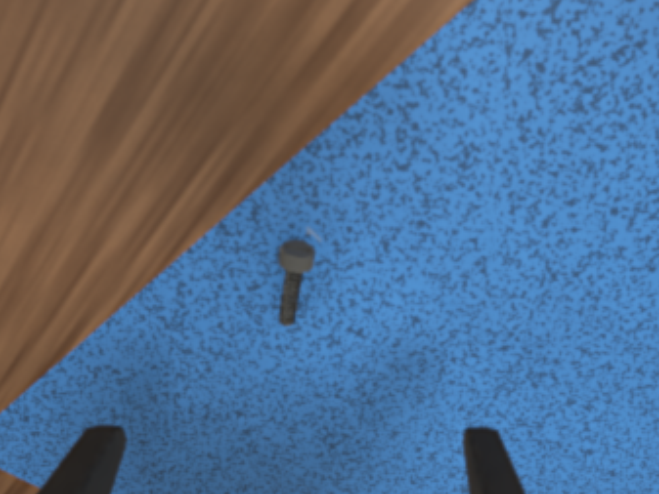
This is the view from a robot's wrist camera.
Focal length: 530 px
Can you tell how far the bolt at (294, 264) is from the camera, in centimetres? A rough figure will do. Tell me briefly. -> From where the picture was taken, the bolt at (294, 264) is about 11 centimetres away.
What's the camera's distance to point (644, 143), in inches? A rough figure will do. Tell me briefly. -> Point (644, 143) lies at roughly 4 inches from the camera.
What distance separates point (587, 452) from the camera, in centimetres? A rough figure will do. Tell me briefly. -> The range from the camera to point (587, 452) is 15 centimetres.
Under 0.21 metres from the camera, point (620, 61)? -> Yes
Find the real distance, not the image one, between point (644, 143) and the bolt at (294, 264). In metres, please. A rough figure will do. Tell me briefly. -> The distance from point (644, 143) to the bolt at (294, 264) is 0.07 metres.
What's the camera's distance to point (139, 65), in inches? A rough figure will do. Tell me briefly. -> Measured from the camera, point (139, 65) is 4 inches away.
